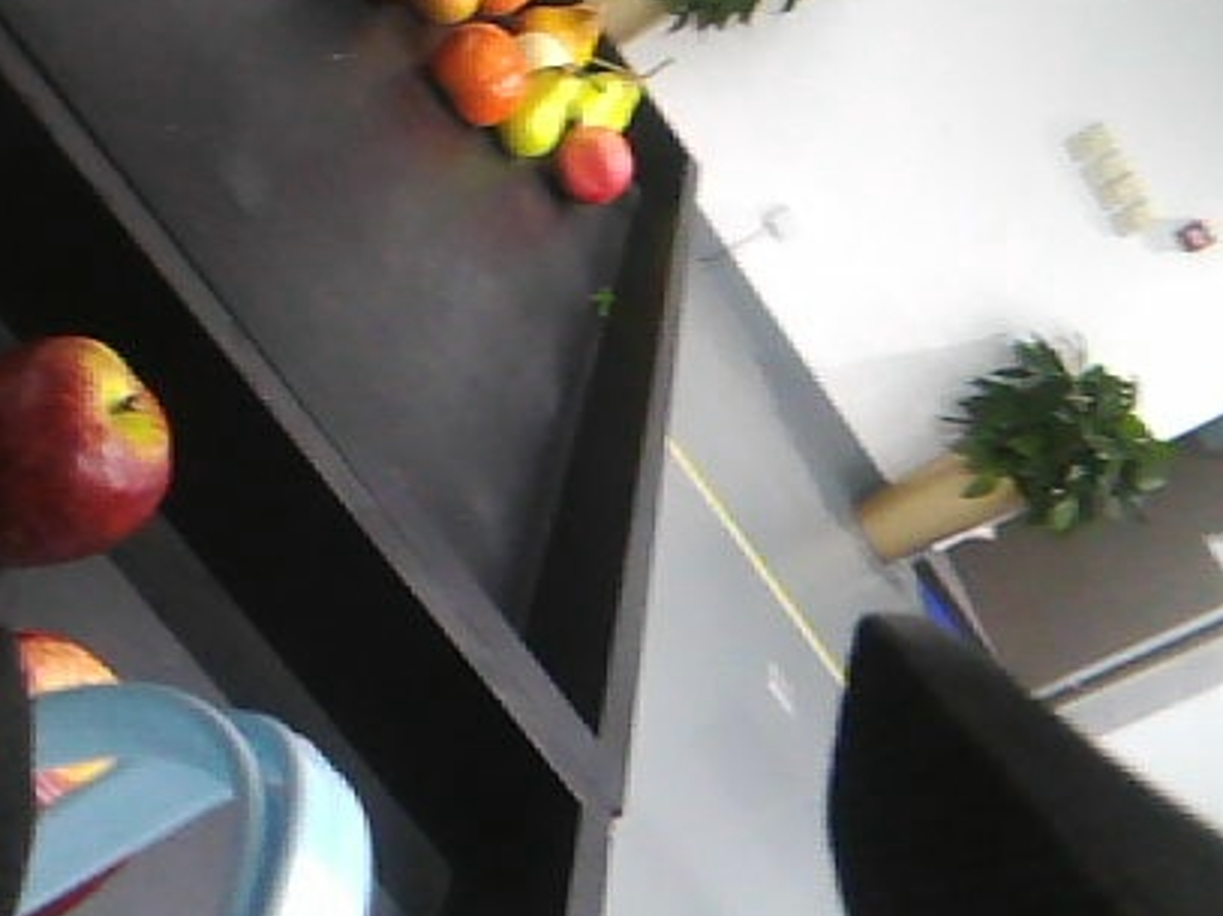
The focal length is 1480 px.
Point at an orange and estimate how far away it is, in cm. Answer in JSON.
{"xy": [482, 67], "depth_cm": 132.0}
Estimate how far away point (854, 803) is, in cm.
11.5
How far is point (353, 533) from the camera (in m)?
0.61
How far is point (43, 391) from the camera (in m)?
0.48
